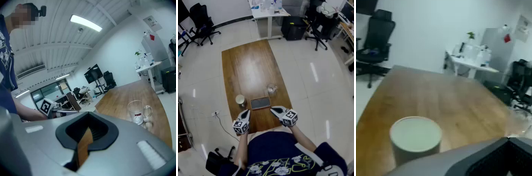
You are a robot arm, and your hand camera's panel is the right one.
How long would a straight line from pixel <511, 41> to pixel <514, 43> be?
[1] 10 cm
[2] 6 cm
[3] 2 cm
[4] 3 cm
1
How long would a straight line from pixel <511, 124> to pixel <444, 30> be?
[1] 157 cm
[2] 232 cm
2
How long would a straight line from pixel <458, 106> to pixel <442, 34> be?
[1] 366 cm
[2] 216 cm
2
